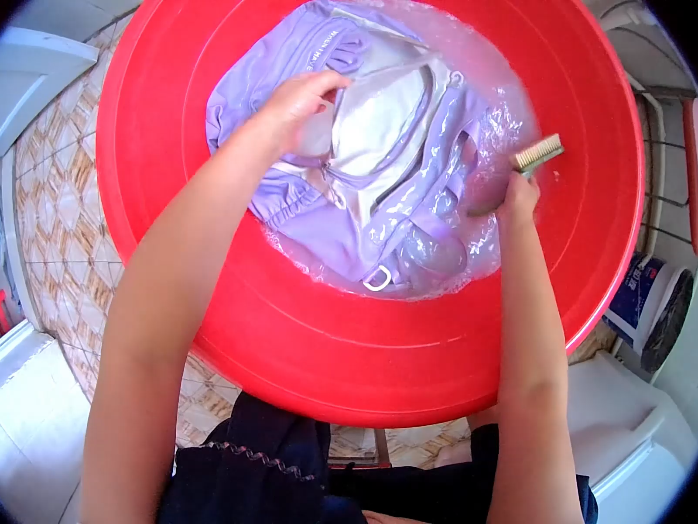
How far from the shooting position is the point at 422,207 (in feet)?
1.279

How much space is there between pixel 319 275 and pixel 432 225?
0.193 metres

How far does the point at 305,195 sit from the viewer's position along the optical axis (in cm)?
34.5

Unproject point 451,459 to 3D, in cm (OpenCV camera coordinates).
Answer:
(29.7, 54.6, 55.7)

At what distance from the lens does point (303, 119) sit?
0.742ft

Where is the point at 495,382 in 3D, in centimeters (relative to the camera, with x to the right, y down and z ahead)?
(19.4, 15.5, 28.8)

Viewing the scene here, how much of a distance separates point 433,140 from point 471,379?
336mm

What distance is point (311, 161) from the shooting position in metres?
0.307

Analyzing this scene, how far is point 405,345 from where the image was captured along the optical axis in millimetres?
354

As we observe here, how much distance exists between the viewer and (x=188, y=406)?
0.538m

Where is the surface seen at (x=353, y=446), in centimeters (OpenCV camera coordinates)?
(1.7, 49.2, 59.4)

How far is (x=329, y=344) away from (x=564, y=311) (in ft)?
1.139

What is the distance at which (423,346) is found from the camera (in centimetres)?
35.2

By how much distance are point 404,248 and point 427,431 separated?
0.516 metres

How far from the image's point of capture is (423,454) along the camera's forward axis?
0.628m

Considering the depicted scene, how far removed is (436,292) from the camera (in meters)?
0.431

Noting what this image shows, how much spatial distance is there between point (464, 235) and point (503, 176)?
0.132 metres
